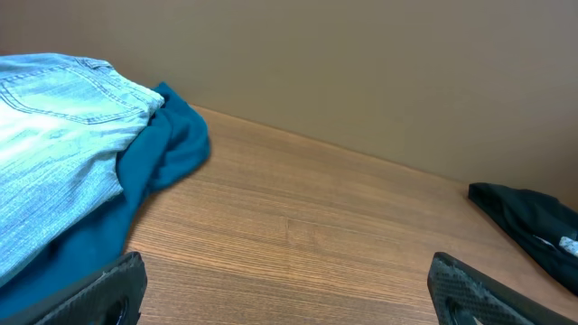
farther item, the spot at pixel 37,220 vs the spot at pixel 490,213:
The spot at pixel 490,213.
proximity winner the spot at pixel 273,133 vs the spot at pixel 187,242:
The spot at pixel 187,242.
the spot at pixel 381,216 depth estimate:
47 centimeters.
